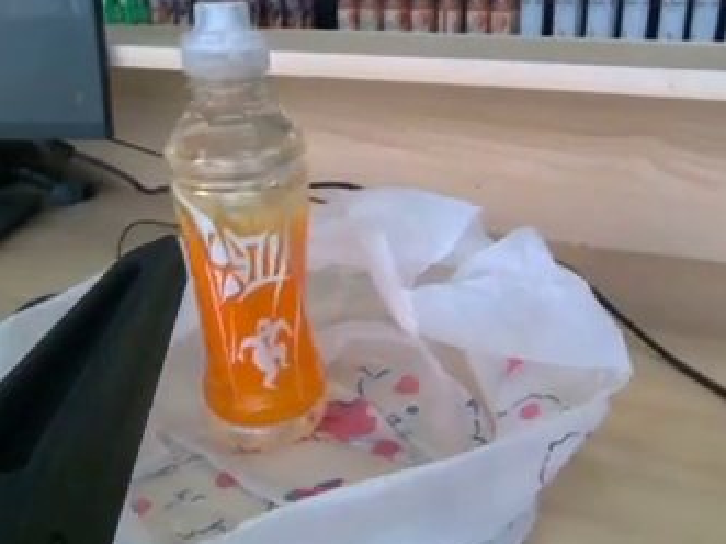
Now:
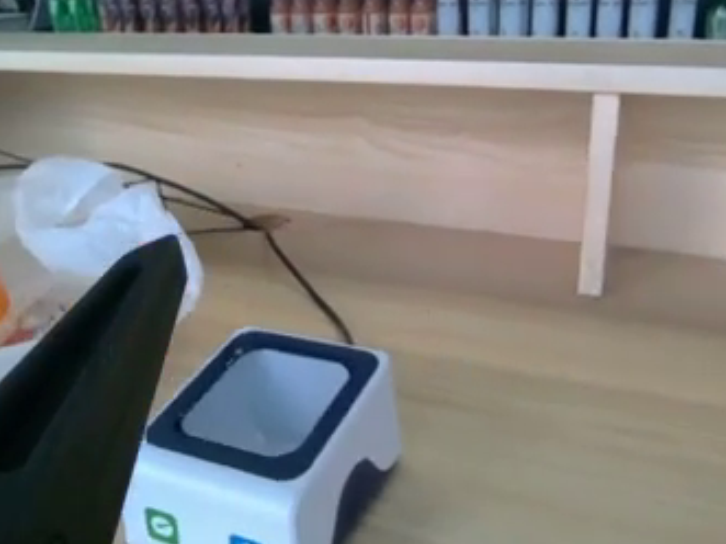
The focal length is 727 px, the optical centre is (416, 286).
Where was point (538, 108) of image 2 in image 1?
out of view
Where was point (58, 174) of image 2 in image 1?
[411, 212]
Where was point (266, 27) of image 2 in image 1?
[332, 23]
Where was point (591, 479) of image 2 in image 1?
out of view
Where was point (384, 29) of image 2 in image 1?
[461, 27]
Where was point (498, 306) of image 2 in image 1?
out of view
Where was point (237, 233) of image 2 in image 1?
hidden
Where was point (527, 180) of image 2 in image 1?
out of view
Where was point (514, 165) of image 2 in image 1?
out of view
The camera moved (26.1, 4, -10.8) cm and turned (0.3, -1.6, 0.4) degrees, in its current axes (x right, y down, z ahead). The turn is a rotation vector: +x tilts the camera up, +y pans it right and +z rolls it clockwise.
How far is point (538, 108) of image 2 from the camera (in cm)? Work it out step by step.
Match in image 1: out of view, so can't triangulate
Depth ~ 61.6 cm
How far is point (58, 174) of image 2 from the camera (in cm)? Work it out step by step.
Match in image 1: (411, 212)
Lens distortion: small
With the camera's turn undone = (411, 212) rotated by (-0.3, 1.6, -0.4) degrees = (431, 216)
Disparity in x = 431 - 58 = 373 px
Pixels from centre = 431 - 416 = 15 px
Depth = (focal length * move right - pixels from centre * move ahead) / disparity = (727 * 26.1 - 15 * (-10.8)) / 373 = (18974.7 - (-162)) / 373 = 19136.7 / 373 = 51.3 cm
